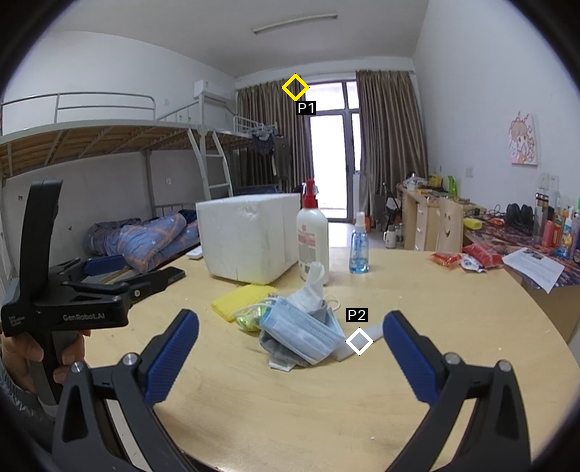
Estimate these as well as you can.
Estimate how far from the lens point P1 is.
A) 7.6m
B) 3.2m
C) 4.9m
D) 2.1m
B
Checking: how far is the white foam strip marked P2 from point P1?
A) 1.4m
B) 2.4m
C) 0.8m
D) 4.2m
D
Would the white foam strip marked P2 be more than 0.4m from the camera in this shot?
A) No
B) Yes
A
